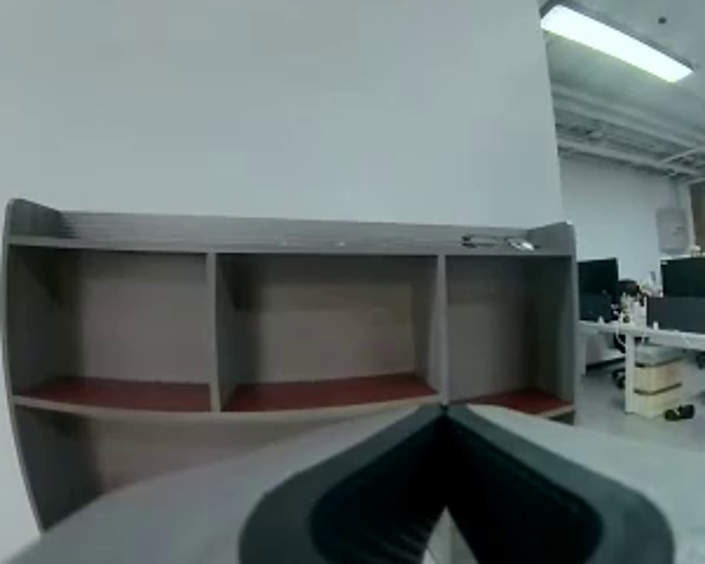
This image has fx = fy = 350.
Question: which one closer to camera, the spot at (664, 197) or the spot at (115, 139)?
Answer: spot at (115, 139)

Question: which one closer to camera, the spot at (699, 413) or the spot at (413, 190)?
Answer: spot at (413, 190)

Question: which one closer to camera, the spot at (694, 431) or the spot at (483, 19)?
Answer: spot at (483, 19)

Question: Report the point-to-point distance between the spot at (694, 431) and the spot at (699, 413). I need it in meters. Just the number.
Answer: 0.38

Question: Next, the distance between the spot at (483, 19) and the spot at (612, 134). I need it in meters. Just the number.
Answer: 3.58

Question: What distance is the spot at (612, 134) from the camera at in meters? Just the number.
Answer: 2.94

